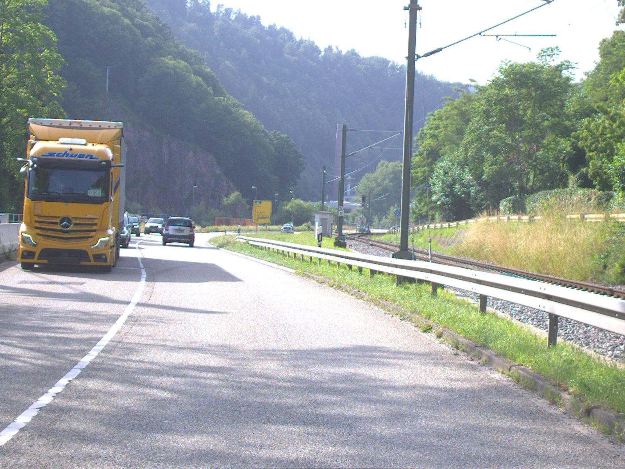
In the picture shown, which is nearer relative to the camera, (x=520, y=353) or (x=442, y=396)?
(x=442, y=396)

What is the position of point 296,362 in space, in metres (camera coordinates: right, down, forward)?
(-0.17, 1.36, 14.35)

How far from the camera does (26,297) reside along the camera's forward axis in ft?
78.5

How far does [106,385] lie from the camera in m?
12.2

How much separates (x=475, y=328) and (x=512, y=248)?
39.9 m

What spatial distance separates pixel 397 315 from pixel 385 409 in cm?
1045

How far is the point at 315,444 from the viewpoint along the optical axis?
30.1ft

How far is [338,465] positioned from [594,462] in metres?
1.66

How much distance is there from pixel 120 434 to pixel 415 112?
85.3ft

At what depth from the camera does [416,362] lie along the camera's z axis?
573 inches

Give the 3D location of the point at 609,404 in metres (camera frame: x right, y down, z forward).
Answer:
(2.27, 1.29, 10.21)

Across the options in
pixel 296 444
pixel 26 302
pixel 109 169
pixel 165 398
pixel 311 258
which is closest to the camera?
pixel 296 444

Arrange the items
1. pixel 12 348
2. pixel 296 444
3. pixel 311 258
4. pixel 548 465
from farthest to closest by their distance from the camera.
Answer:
pixel 311 258, pixel 12 348, pixel 296 444, pixel 548 465

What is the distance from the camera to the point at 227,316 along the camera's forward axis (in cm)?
2044

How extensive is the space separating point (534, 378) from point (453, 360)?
2239 millimetres

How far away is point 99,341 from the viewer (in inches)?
641

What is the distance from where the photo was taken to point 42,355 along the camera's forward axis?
14713 mm

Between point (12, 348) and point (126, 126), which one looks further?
point (126, 126)

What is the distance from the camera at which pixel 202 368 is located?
13.7 m

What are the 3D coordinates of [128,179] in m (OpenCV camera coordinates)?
(-5.19, -1.54, 37.73)

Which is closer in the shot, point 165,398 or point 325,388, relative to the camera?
point 165,398

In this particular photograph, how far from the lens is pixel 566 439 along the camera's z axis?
9.45 metres

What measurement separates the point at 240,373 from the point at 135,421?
3153mm
